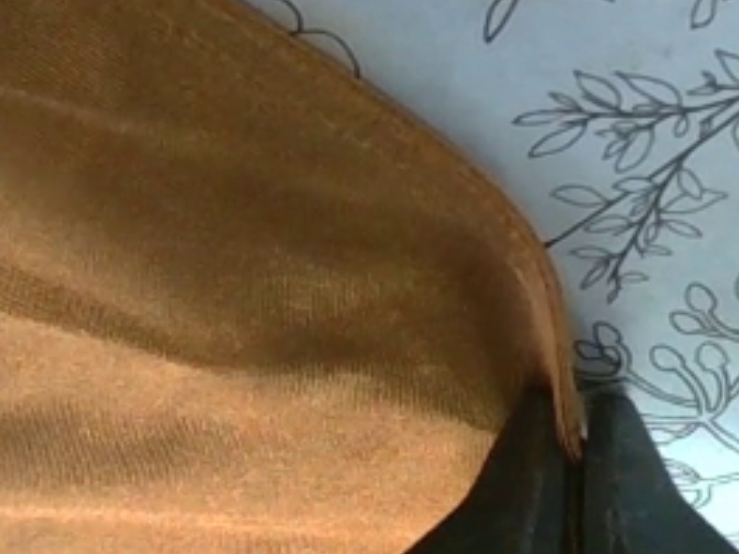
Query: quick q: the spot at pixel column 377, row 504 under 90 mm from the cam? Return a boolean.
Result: false
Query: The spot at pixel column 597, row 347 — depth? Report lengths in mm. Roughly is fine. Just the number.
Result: 137
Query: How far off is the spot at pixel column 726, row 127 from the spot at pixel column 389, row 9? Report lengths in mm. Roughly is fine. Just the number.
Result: 33
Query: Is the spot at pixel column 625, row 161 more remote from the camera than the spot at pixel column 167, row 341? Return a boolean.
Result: false
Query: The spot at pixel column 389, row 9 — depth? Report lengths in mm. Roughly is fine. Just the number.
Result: 107
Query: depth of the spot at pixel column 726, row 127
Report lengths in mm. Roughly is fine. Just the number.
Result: 110
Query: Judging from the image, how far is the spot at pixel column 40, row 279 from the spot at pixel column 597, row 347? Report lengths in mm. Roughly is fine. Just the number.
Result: 62
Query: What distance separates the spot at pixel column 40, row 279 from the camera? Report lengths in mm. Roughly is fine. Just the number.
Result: 140
